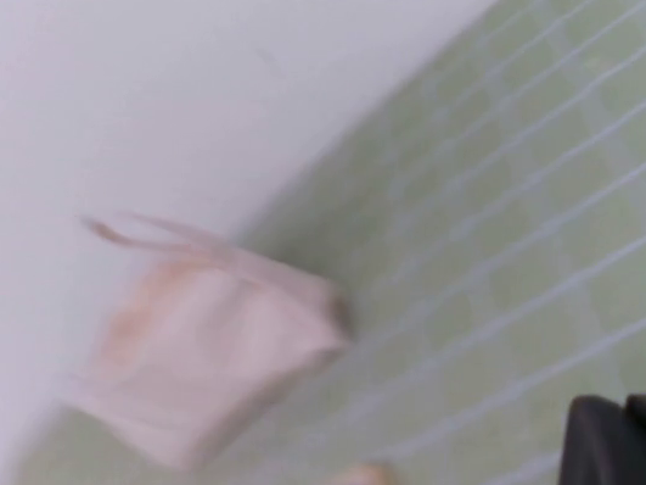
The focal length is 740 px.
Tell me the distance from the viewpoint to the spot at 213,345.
45.2 centimeters, roughly.
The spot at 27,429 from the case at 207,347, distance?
About 52.4 centimeters, straight-line.
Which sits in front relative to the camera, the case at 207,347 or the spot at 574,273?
That would be the spot at 574,273.
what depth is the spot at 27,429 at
It's roughly 87.1 centimeters from the lens.
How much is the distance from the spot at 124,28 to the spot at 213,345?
roughly 27.2 centimeters
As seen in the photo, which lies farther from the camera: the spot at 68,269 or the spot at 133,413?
My answer is the spot at 68,269.
